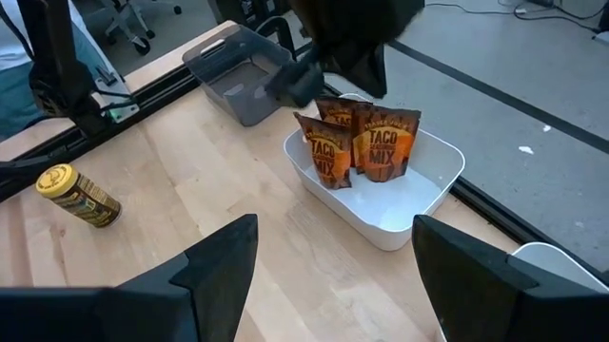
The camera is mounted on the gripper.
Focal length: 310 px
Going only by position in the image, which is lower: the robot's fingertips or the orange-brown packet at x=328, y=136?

the robot's fingertips

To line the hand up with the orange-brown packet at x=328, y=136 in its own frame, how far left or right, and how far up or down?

right by 0.016 m, then down by 0.034 m

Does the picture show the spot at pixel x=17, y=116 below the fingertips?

no

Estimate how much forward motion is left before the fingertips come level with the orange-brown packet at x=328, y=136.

0.265 m

